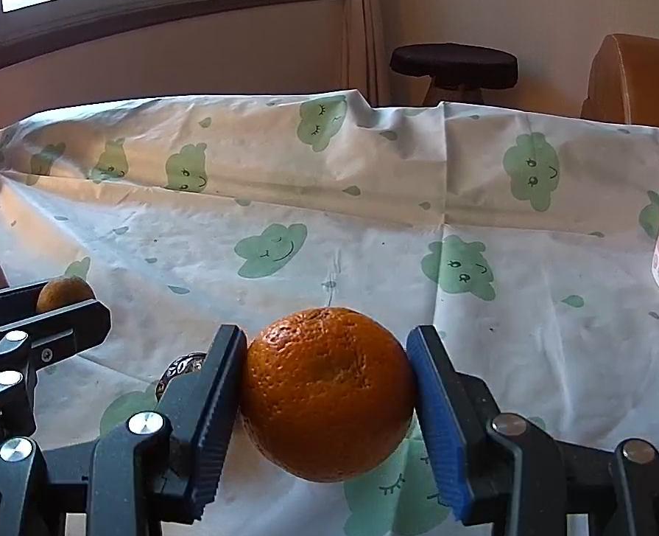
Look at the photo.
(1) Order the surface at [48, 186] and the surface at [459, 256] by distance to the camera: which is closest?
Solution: the surface at [459, 256]
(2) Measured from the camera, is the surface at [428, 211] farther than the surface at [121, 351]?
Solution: yes
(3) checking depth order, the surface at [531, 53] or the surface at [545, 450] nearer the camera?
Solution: the surface at [545, 450]
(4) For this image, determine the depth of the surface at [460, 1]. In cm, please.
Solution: 200.8cm
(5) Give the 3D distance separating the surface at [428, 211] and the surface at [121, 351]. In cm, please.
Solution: 22.7cm
